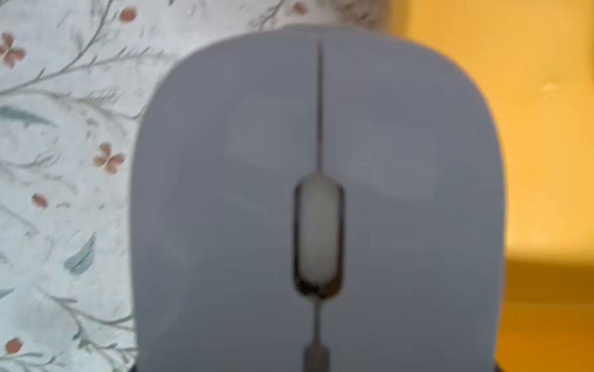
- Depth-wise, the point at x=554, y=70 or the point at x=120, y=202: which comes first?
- The point at x=554, y=70
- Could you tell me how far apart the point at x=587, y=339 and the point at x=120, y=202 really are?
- Approx. 22.3 cm
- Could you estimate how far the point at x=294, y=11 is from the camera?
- Approx. 18.3 cm
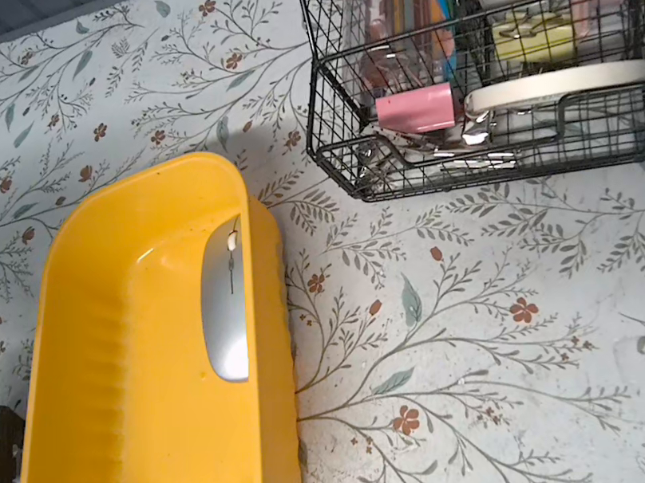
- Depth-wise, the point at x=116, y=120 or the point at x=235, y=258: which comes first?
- The point at x=235, y=258
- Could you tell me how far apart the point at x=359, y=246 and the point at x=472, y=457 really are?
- Approx. 14.6 cm
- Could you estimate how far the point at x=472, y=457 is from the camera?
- Approx. 28.6 cm
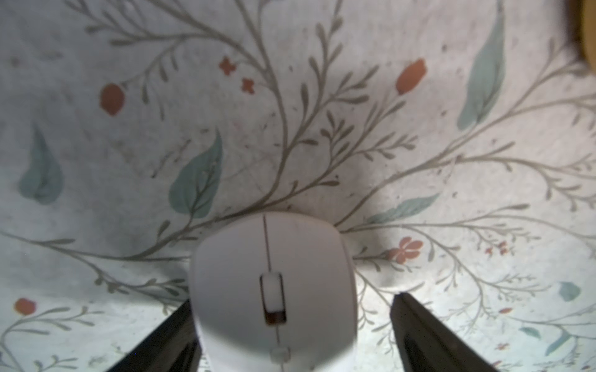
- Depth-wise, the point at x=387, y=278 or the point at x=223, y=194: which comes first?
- The point at x=223, y=194
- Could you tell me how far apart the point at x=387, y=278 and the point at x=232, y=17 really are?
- Approx. 11.1 cm
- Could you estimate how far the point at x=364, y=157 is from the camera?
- Approx. 7.1 cm
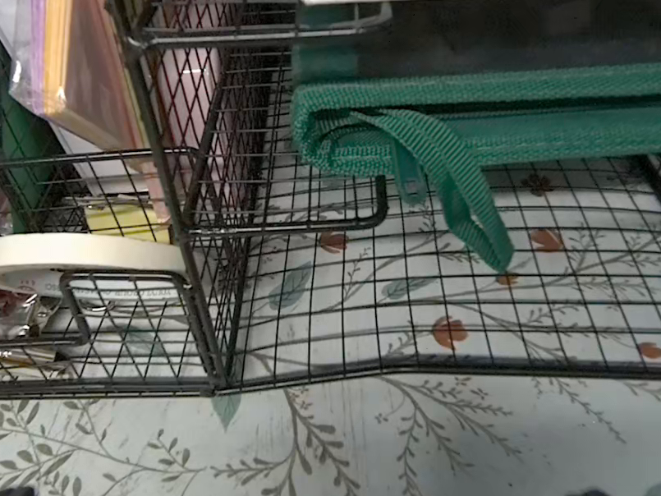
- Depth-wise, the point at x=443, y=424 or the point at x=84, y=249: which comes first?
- The point at x=84, y=249
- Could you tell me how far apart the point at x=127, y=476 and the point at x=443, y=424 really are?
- Approx. 12.4 cm
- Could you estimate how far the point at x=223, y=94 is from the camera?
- Approx. 23.5 cm
